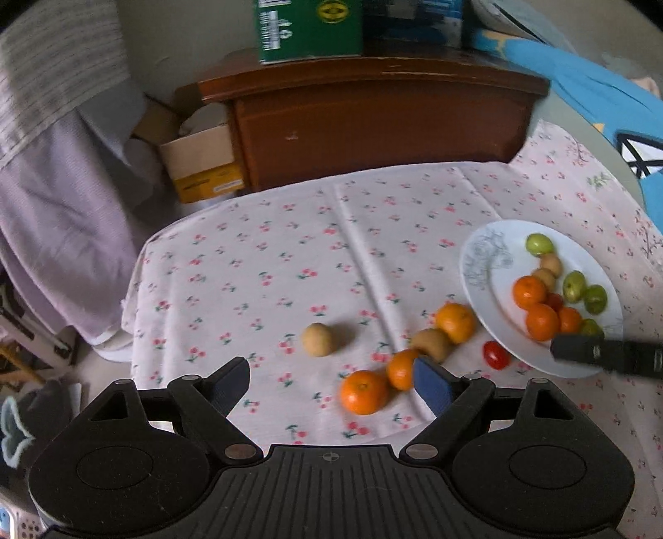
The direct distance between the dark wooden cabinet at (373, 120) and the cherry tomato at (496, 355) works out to 31.1 centimetres.
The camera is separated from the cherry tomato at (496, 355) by 22.1 centimetres.
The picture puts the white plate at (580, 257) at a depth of 28.4 centimetres.
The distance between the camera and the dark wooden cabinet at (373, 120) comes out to 35.6 centimetres.
